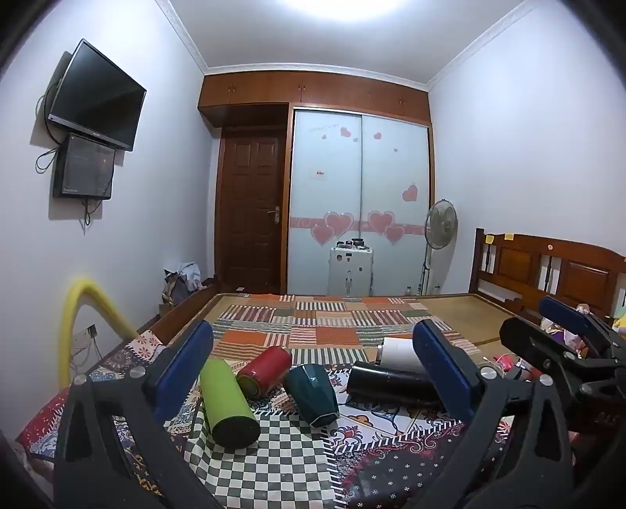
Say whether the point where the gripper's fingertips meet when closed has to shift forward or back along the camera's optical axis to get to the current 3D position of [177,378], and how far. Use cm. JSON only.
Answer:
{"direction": "back", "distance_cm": 6.1}

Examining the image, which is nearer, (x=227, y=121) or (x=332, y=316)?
(x=332, y=316)

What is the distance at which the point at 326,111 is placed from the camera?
2137mm

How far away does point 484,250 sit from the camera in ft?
4.898

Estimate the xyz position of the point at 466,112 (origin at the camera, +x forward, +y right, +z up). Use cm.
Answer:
(153.9, 134.8, 123.4)

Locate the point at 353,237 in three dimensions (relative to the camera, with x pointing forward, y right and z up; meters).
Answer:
(2.308, 0.382, 0.148)

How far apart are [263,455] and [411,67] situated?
2.855 meters

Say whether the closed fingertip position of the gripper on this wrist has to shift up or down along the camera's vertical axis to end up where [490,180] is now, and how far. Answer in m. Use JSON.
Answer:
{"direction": "up", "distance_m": 0.576}

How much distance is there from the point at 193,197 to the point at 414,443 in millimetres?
2652

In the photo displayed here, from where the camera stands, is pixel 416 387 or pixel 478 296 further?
pixel 478 296

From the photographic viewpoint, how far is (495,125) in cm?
121.9

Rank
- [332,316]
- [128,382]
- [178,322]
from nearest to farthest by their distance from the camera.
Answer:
[128,382] → [178,322] → [332,316]

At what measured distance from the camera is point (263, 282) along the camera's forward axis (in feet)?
9.505

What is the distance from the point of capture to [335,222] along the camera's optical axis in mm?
2288

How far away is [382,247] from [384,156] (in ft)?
3.008

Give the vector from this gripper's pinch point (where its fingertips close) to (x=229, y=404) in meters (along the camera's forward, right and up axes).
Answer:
(0.119, -0.107, -0.159)

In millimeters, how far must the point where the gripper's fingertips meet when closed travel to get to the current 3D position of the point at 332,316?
1122

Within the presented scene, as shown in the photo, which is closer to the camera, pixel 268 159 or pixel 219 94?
pixel 219 94

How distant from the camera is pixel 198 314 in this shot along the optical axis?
1.084 metres

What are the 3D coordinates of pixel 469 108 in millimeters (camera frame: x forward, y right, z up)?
(1479, 1349, 1244)

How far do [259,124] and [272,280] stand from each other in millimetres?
1938

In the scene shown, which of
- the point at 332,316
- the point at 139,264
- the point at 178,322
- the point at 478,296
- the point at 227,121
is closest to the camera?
the point at 178,322

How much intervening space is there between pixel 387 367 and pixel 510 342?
296 mm

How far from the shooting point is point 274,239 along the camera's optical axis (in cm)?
284.5

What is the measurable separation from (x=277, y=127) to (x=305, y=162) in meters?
0.907

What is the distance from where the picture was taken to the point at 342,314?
48.37 inches

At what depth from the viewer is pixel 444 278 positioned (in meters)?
2.102
